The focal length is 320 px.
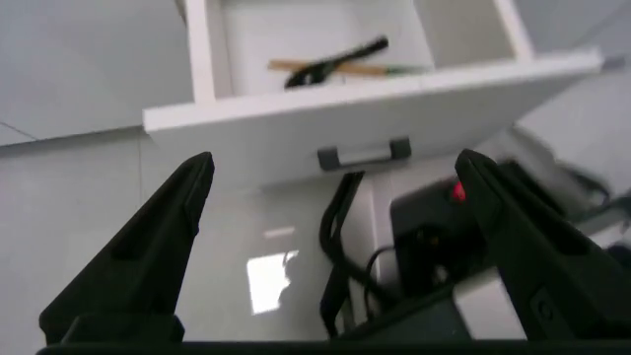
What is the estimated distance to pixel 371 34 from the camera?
1.515ft

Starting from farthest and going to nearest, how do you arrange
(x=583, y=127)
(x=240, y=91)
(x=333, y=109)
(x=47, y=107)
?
(x=583, y=127) → (x=47, y=107) → (x=240, y=91) → (x=333, y=109)

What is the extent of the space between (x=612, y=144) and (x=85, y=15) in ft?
3.411

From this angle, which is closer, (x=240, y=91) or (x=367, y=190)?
(x=240, y=91)

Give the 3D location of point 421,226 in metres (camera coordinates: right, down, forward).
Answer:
(0.201, 0.078, 0.583)

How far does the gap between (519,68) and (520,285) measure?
0.815 feet

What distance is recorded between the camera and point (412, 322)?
0.306 m

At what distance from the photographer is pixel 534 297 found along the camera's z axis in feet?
0.279

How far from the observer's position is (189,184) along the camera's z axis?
0.107 m

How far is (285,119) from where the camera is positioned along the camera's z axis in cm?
26.3

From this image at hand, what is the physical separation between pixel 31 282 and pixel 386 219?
2.574 ft

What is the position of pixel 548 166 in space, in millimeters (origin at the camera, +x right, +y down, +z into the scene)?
(506, -38, 672)

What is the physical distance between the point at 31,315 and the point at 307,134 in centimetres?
80.1

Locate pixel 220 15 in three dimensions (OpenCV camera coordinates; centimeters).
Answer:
(-11.9, -22.1, 41.8)

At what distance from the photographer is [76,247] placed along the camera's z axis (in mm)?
732

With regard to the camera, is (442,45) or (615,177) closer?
(442,45)

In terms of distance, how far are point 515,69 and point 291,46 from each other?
0.283 metres

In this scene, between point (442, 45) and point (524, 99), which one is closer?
point (524, 99)

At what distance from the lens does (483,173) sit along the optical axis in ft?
0.360

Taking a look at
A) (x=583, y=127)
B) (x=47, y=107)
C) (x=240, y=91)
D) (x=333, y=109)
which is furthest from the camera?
(x=583, y=127)

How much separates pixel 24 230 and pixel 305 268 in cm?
65.7

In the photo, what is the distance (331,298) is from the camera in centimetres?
57.1

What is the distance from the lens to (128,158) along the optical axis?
77.0 centimetres
